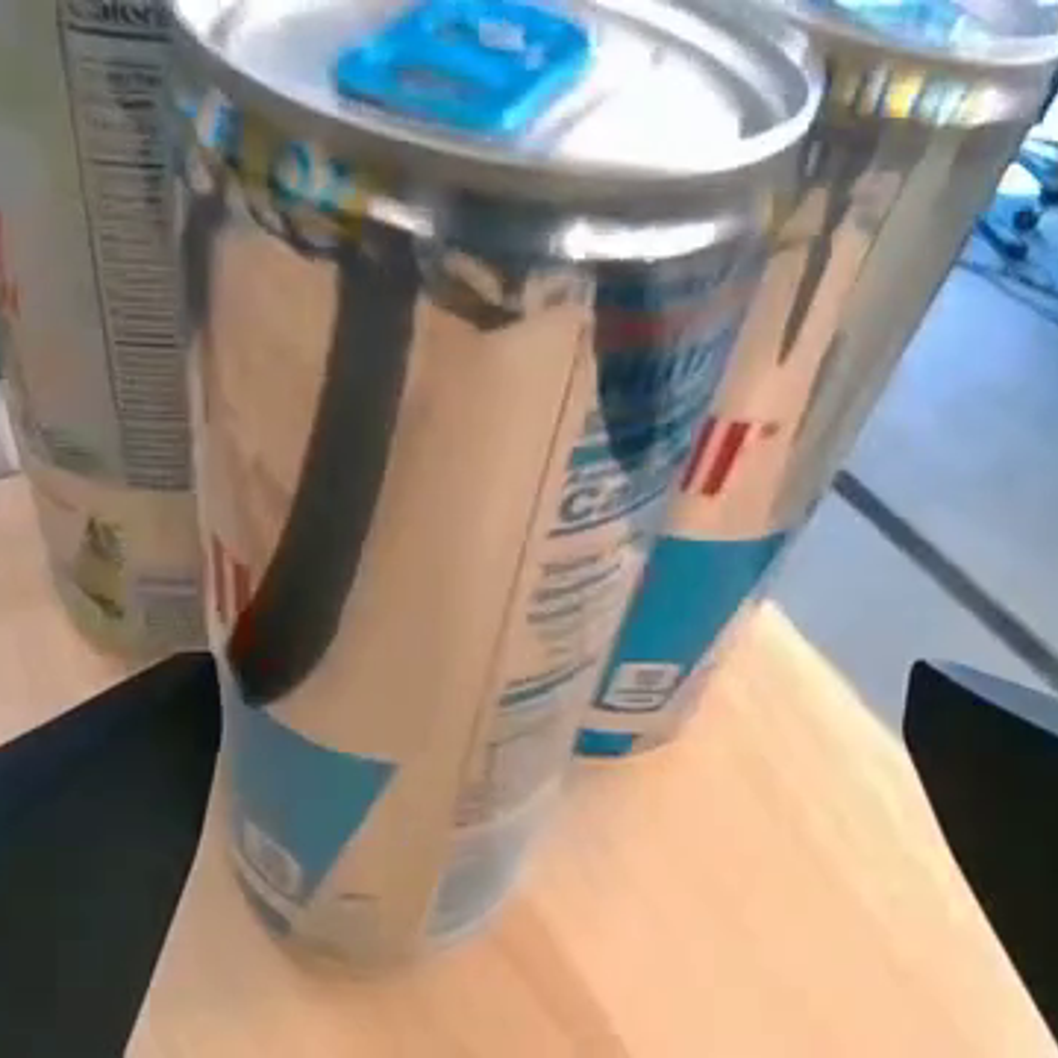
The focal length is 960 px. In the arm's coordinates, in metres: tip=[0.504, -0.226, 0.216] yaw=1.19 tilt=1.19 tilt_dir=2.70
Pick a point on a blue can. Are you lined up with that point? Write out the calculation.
Blue can: at (424, 474)
Going straight down, the gripper lands at: (590, 689)
Offset right in the image ≈ -0.022 m
Offset up in the image ≈ -0.007 m, after correcting for the viewing angle (in raw pixels, the point is above the landing spot)
Image right, in the arm's axes = (cos(yaw), sin(yaw)) = (cos(1.19), sin(1.19)) = (0.372, 0.928)
Image up, in the arm's axes = (-sin(yaw), cos(yaw)) = (-0.928, 0.372)
Move = offset right * image right + offset up * image up = -0.022 * (0.372, 0.928) + (-0.007) * (-0.928, 0.372) = (-0.002, -0.023) m
Target = tip + move = (0.504, -0.226) + (-0.002, -0.023) = (0.502, -0.249) m
Length of the move = sqrt((-0.002)^2 + (-0.023)^2) = 0.023 m
Lined up (within 0.02 m)? 0.023 >= 0.02, so no
